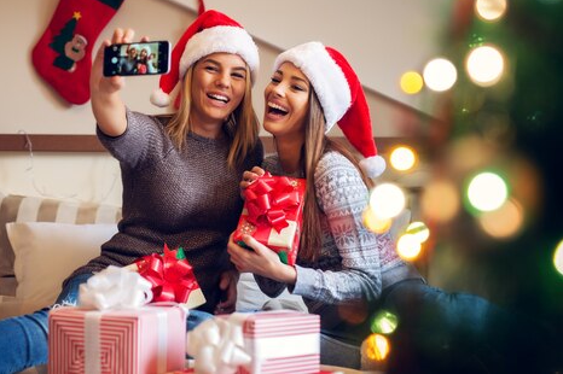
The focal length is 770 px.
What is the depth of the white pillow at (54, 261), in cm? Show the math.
Endpoints: (6, 231), (117, 231)
Real size ≈ 31.3 cm
Size in the image = 117 - 6 = 111 px
Distance = focal length · real size / size in the image = 770 · 31.3 / 111 = 217.1 cm
